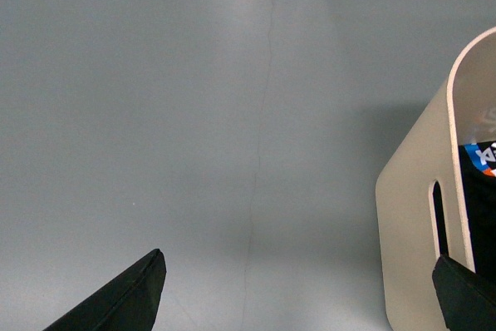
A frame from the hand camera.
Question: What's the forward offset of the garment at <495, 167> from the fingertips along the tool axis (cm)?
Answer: roughly 24.5 cm

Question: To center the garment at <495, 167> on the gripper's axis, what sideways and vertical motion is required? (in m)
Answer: right: 0.237 m, down: 0.077 m

